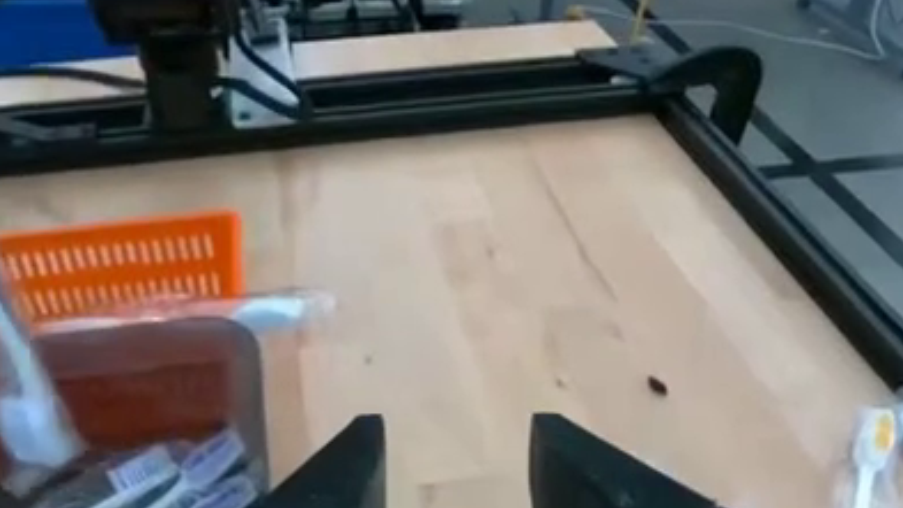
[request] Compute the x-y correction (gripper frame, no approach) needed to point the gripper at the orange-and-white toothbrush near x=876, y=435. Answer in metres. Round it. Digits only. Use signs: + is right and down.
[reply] [0.22, 0.12]
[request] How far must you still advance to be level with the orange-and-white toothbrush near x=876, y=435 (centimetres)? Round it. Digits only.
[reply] 21
